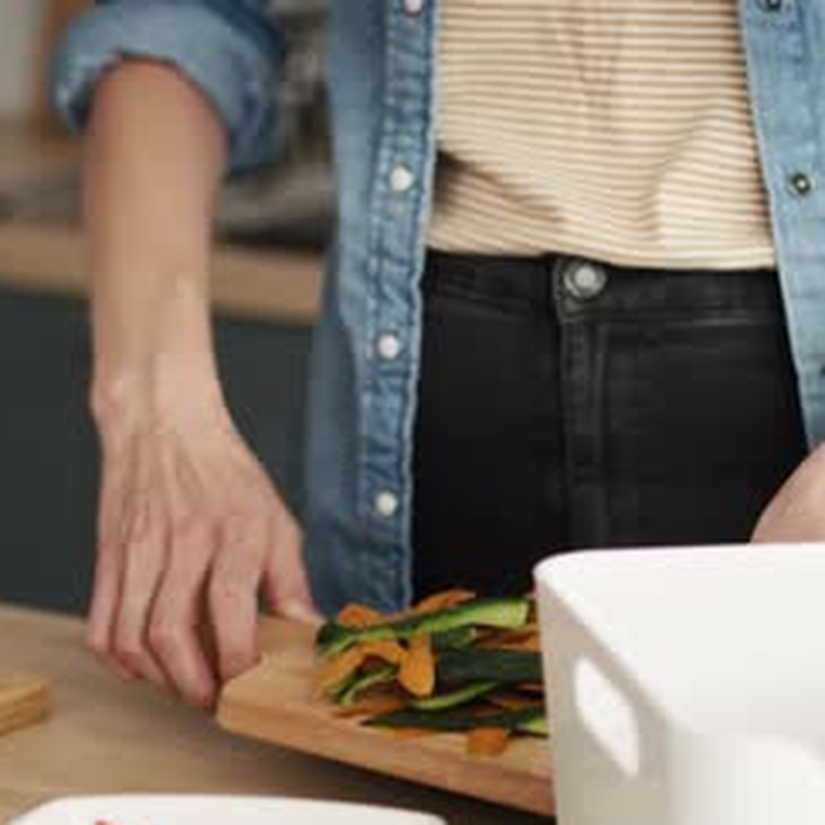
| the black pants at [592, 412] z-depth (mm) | 1786 |
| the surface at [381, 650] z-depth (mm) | 1580 |
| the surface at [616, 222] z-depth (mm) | 1742 |
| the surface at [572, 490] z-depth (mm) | 1812 |
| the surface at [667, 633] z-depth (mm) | 1377 |
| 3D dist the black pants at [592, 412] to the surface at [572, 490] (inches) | 1.8 |
